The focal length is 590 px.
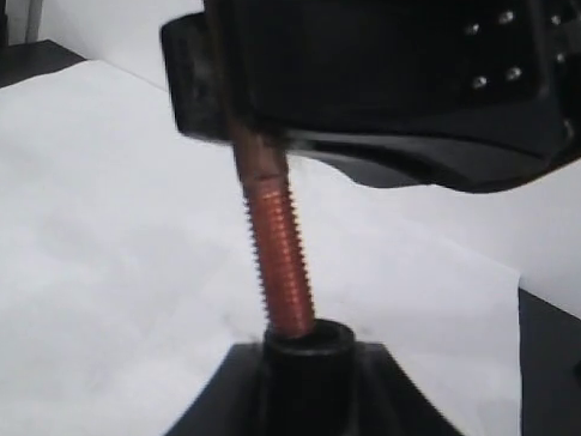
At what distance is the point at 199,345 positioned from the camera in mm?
418

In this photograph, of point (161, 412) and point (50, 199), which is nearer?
point (161, 412)

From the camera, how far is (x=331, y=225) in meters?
0.602

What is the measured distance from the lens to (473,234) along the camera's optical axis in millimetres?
648

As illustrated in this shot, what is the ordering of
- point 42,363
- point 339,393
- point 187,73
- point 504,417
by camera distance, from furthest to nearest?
point 504,417 → point 42,363 → point 187,73 → point 339,393

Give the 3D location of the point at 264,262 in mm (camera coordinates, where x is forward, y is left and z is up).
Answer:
(109, 5, -8)

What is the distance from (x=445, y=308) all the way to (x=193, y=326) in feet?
0.821

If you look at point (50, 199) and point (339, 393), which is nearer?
point (339, 393)

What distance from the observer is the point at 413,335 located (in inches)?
19.99

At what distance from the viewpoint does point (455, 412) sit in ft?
1.485

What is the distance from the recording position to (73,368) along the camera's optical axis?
369 millimetres

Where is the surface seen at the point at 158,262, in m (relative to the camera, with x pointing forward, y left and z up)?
(0.472, 0.105, -0.036)

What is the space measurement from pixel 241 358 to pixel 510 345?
499 mm

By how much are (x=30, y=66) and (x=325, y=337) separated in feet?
2.156

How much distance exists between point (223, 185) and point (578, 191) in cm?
35.4

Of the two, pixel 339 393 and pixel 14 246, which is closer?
pixel 339 393

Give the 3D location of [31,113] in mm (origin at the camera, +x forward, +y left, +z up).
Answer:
(578, 248, 101)

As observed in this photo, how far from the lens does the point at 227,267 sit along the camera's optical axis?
1.629 feet

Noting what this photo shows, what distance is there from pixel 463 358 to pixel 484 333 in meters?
0.053

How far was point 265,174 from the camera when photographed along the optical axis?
111mm

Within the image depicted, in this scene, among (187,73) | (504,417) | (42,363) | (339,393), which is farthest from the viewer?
(504,417)

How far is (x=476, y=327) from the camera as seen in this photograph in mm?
550

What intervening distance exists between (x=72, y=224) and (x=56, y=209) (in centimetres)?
2.2
